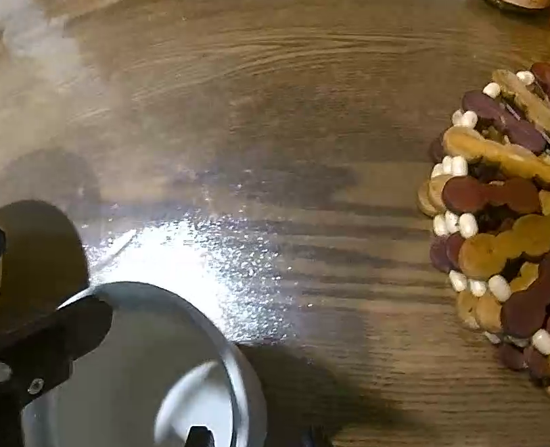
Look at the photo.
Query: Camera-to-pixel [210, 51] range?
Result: About 245 mm.
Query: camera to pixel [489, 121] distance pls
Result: About 163 mm.
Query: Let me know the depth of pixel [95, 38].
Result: About 282 mm.
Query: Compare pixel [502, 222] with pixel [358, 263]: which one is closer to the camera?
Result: Pixel [502, 222].
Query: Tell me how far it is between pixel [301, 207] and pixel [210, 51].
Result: About 127 mm.
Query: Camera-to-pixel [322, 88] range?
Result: About 217 mm.
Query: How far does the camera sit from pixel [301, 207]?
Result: About 189 mm.
